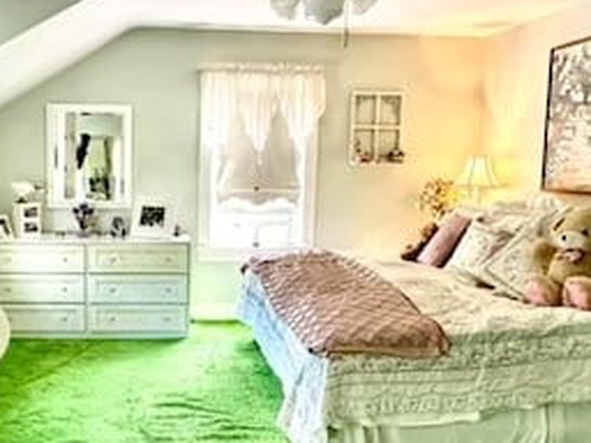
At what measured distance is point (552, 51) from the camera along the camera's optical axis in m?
4.44

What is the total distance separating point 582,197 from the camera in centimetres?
416

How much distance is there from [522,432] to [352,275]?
1.08 m

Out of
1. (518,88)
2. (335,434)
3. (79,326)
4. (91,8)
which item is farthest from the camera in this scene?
(518,88)

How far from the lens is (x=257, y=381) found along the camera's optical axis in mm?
3586

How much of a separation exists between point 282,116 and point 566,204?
1970 mm

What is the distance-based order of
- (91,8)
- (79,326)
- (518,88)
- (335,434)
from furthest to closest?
(518,88) → (79,326) → (91,8) → (335,434)

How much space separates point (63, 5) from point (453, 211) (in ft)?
9.89

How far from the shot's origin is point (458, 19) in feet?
15.1

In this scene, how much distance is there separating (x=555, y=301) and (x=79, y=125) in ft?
10.6

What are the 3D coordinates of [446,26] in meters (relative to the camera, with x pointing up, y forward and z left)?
(1.40, 4.82, -1.02)

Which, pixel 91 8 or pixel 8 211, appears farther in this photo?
pixel 8 211

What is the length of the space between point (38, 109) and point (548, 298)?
3.45m

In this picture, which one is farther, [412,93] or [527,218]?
[412,93]

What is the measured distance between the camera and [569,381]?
284 centimetres

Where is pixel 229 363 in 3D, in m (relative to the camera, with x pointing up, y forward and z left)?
(-0.88, 3.87, 0.44)

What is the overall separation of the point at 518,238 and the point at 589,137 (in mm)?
911

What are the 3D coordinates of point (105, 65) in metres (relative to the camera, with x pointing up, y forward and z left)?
(1.15, 4.45, 1.43)

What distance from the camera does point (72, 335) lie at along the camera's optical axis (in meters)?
4.11

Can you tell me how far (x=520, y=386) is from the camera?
2777 millimetres

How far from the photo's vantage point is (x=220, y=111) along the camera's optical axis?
4693 millimetres

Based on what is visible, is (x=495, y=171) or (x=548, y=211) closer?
(x=548, y=211)

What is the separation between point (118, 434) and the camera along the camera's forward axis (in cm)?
277
